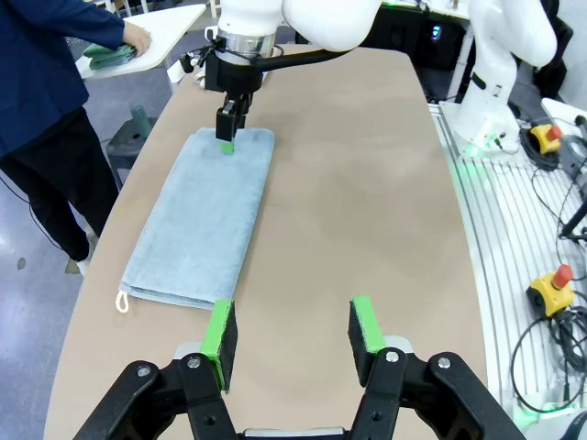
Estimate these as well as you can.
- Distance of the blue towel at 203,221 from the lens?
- 508 mm
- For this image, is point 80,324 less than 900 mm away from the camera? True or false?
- True
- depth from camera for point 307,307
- 427 mm
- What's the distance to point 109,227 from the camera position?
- 510 mm
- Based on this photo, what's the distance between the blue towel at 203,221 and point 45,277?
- 1548 mm
